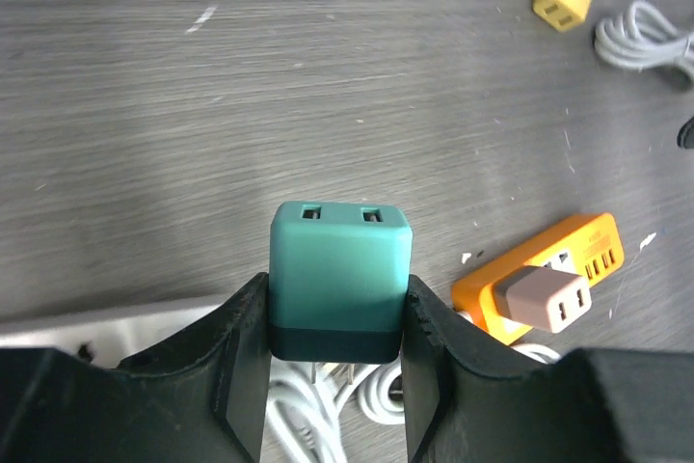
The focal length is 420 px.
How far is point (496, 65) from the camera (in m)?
0.332
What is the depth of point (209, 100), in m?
0.242
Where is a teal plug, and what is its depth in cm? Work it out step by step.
Position in the image: (341, 243)
Edges: (336, 361), (342, 204)
Apparent size = √((342 - 336)² + (361 - 204)²) = 157 px
Physical size ≈ 4.6 cm
Depth = focal length × physical size / apparent size = 420 × 4.6 / 157 = 12.3 cm
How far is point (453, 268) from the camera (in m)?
0.315
